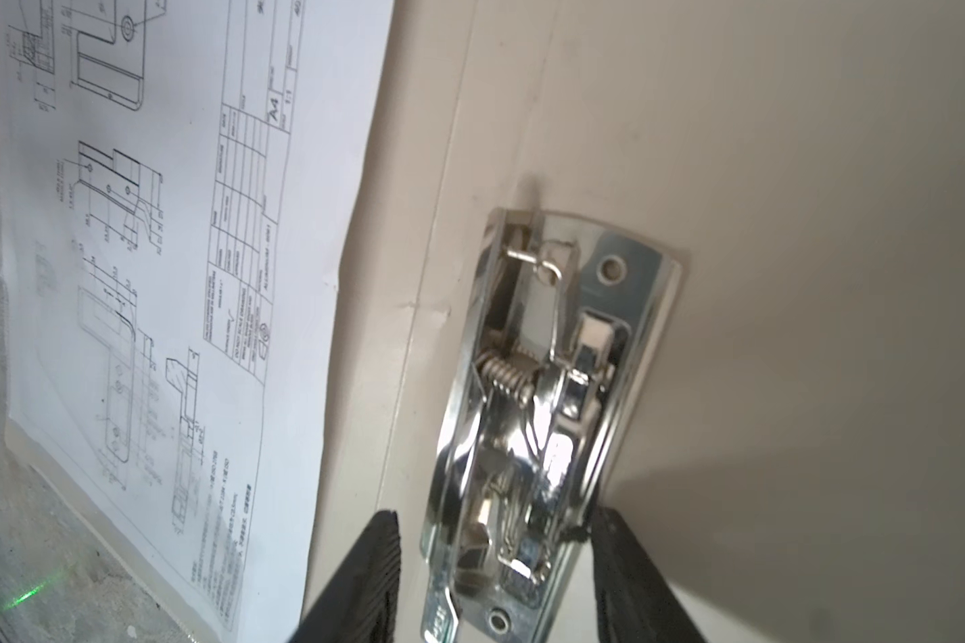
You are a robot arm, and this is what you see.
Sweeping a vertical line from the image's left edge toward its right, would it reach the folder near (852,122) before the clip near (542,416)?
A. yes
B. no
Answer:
B.
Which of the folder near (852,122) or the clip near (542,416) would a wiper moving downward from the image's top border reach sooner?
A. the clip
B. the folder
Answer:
B.
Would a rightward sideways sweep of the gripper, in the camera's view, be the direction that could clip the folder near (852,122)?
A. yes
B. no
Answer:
A.
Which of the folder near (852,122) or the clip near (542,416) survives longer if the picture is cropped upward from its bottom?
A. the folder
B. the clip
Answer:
A.
